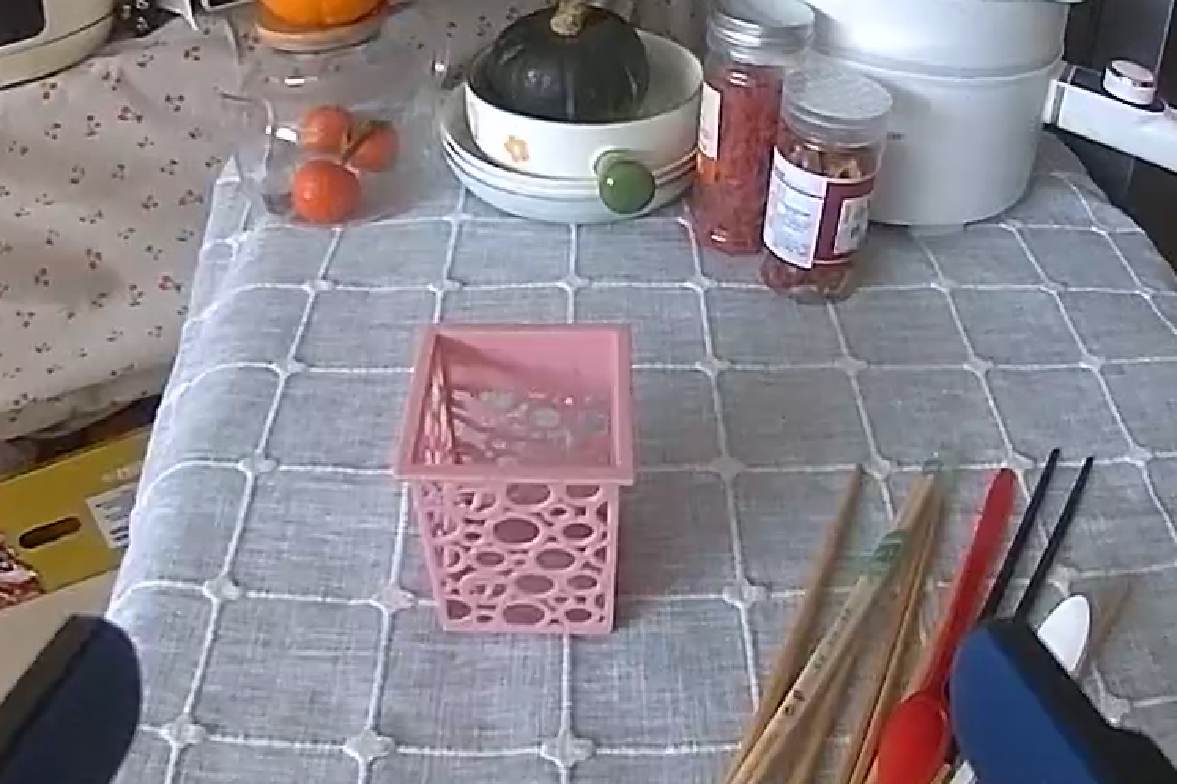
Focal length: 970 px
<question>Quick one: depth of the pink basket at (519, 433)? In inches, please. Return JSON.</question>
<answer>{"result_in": 15.2}</answer>
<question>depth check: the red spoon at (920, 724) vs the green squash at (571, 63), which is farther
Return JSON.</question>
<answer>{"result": "green squash"}</answer>
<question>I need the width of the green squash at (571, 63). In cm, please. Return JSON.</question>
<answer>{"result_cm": 9.9}</answer>
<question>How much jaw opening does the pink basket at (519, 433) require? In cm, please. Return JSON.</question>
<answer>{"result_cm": 7.2}</answer>
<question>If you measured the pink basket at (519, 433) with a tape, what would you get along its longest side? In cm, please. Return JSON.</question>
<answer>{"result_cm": 11.7}</answer>
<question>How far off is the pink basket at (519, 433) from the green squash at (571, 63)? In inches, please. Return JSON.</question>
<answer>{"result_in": 10.4}</answer>
